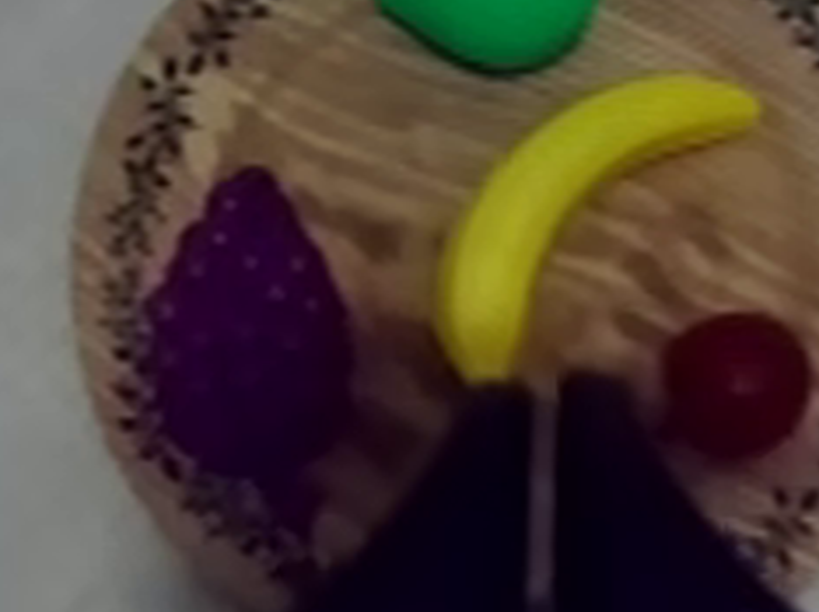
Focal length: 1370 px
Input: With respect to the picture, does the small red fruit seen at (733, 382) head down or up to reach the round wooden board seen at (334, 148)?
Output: Up.
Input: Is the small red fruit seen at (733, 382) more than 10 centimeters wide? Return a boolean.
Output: False
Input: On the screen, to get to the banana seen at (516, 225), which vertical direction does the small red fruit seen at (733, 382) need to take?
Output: Up.
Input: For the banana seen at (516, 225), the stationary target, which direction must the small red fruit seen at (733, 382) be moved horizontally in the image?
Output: Left.
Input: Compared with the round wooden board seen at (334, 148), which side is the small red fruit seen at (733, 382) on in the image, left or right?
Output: Right.
